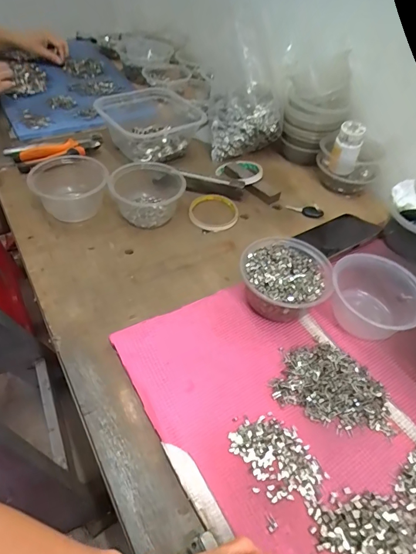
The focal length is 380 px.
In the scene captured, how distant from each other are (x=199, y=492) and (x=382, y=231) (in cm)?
47.2

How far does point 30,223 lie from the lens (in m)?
0.573

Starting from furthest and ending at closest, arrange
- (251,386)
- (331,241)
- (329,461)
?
(331,241)
(251,386)
(329,461)

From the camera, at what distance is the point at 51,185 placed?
617 mm

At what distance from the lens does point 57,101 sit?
2.650ft

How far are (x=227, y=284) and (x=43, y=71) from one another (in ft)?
2.553

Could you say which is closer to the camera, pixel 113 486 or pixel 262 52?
pixel 113 486

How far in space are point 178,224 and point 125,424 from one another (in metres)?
0.324

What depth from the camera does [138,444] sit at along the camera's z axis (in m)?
0.383

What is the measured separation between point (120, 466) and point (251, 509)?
12.8cm

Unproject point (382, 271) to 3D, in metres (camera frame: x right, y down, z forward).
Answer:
(0.218, -0.007, 0.481)

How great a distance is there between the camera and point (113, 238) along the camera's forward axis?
587mm

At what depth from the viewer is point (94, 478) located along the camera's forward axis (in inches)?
40.40

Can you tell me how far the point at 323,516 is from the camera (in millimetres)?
343

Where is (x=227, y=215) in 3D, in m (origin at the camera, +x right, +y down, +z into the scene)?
(0.032, -0.102, 0.636)

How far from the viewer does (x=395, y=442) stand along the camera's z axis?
0.395 metres

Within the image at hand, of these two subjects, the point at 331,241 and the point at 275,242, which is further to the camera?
the point at 331,241

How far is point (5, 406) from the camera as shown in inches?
42.93

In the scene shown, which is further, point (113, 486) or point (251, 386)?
point (251, 386)

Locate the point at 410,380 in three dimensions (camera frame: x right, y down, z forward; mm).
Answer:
(239, 122, 453)

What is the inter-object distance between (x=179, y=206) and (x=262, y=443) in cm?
39.4

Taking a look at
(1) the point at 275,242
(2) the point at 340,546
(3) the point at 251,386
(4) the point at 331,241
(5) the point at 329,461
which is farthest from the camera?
(4) the point at 331,241

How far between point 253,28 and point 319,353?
23.31 inches
